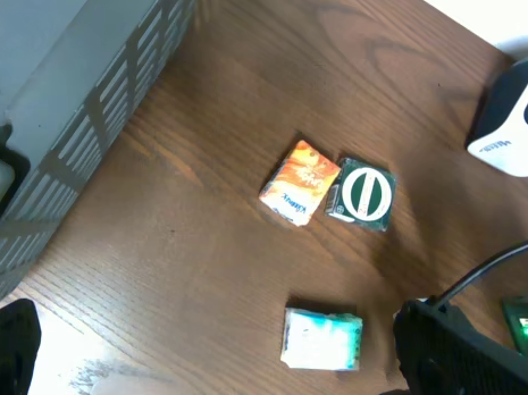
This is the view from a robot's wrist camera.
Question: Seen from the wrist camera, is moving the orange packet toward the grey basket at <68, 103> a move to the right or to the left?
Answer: Left.

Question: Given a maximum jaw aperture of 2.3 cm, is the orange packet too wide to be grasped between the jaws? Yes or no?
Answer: Yes.

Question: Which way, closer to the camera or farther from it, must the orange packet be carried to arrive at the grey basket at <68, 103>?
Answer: Closer.

